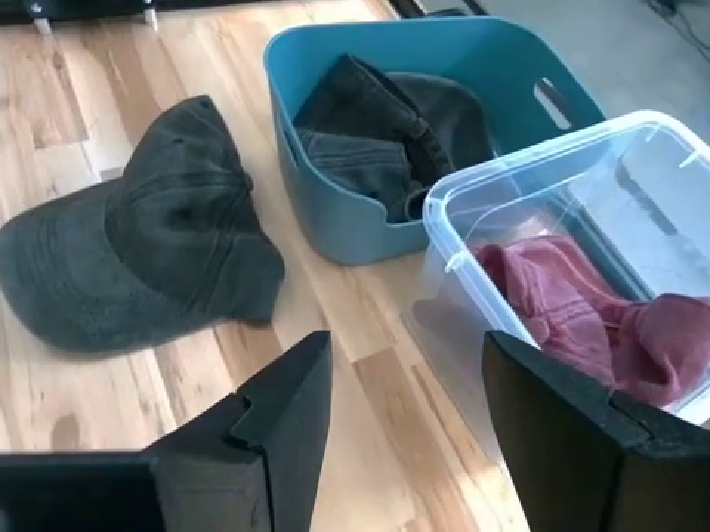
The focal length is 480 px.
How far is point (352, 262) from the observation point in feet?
1.364

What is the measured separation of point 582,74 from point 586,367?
2.335m

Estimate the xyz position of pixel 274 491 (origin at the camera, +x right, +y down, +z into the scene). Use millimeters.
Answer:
(-10, 29, 62)

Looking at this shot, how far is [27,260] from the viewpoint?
33.8cm

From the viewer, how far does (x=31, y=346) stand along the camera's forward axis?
0.347 meters

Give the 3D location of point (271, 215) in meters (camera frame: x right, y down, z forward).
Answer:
(-0.076, -0.047, 0.443)

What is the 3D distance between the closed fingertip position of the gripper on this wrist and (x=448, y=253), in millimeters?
171

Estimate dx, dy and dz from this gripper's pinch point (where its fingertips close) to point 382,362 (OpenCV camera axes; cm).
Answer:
(0.8, 5.9, 27.6)

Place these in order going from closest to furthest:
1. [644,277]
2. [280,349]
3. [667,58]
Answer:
[280,349]
[644,277]
[667,58]

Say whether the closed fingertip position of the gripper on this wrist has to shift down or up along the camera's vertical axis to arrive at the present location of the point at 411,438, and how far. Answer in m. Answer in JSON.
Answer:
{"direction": "down", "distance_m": 0.111}

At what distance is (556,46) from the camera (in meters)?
2.278

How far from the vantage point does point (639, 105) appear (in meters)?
2.140

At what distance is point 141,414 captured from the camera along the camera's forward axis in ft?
1.098

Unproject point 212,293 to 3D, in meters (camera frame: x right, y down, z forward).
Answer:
(-0.108, 0.021, 0.368)

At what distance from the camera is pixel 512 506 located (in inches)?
13.52

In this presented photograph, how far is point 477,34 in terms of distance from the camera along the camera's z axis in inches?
18.39

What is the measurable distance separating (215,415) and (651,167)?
438mm

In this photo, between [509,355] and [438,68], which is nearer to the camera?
[509,355]

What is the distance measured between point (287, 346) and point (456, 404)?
0.140 meters

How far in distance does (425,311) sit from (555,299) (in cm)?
9.9

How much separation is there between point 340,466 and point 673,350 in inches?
8.84

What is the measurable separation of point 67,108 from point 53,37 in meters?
0.112

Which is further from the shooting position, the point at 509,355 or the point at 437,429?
the point at 437,429

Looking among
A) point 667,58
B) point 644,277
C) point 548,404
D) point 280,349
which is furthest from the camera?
point 667,58

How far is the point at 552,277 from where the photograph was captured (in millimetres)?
324

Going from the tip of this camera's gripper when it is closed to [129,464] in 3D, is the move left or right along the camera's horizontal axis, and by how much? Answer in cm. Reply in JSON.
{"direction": "left", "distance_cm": 3.0}

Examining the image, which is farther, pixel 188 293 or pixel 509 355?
pixel 188 293
